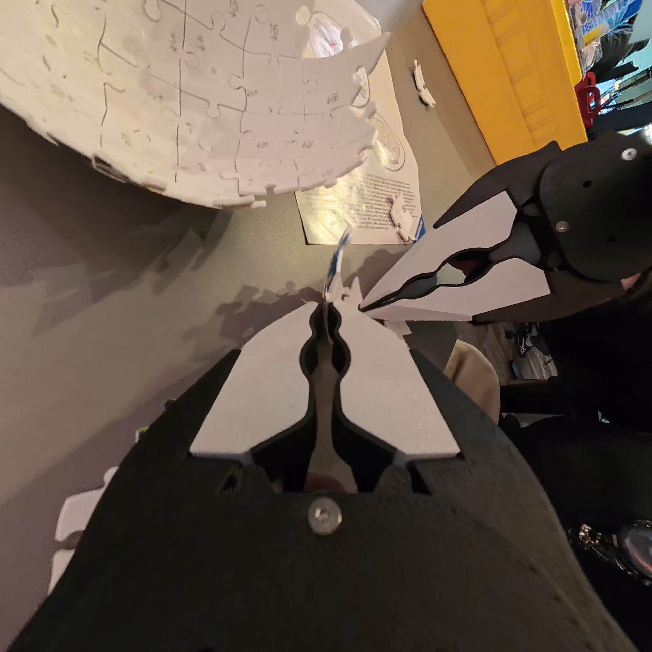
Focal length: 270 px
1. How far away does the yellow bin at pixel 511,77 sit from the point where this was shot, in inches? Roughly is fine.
around 14in
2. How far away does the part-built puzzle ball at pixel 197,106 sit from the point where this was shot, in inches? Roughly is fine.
around 5in
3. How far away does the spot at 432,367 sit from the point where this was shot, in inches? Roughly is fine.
around 3in
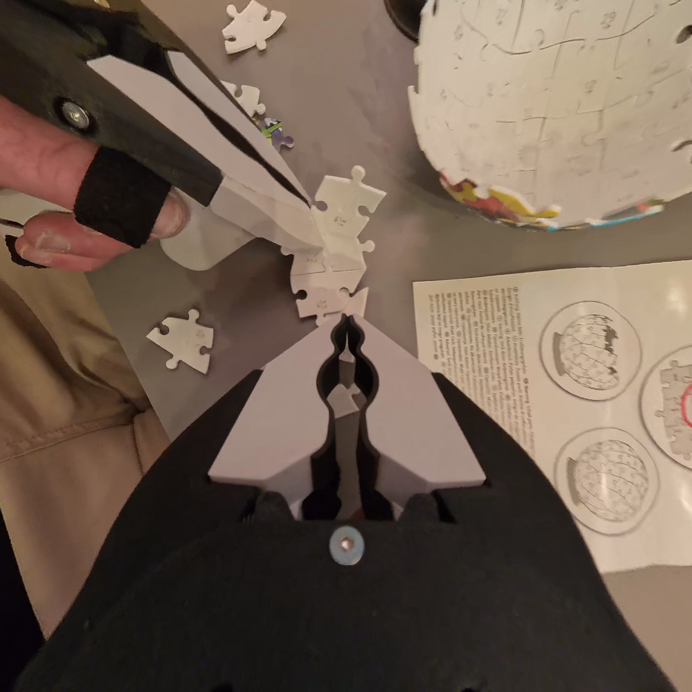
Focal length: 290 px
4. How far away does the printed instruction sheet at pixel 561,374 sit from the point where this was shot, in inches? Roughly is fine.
around 6in
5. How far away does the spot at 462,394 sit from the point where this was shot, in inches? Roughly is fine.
around 3in
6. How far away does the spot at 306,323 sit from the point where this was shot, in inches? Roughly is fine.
around 6in
